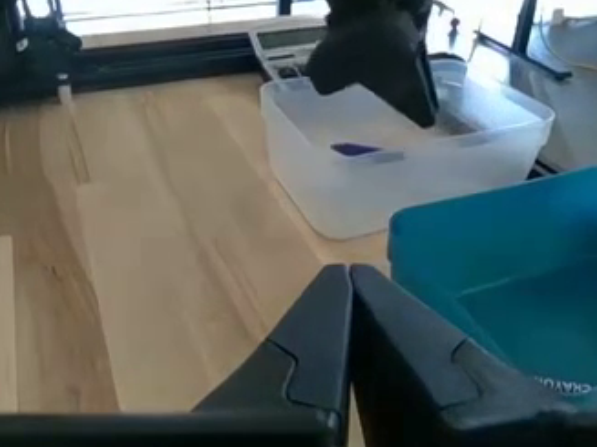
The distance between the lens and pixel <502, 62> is 314.2 cm.
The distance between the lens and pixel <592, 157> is 230.3 cm.
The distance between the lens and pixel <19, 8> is 53.5 cm.
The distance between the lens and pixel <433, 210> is 31.3 cm.
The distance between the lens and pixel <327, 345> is 7.4 cm.
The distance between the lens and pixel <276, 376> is 6.6 cm.
